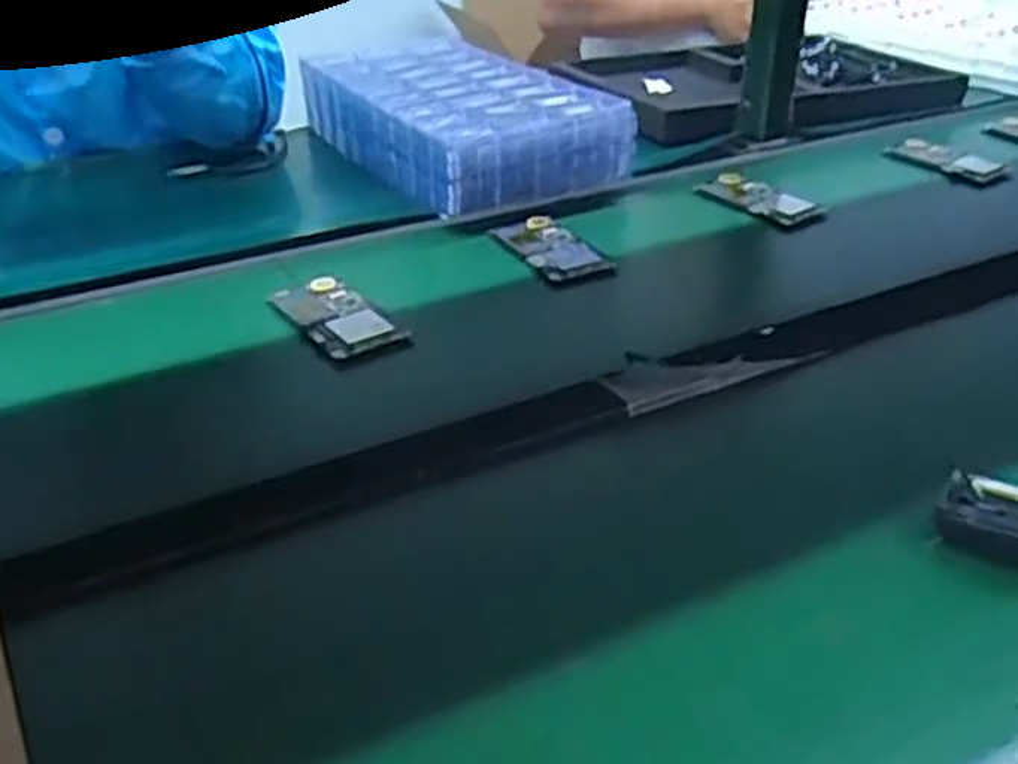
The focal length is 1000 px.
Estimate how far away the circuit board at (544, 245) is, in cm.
87.6
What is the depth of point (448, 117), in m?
1.044
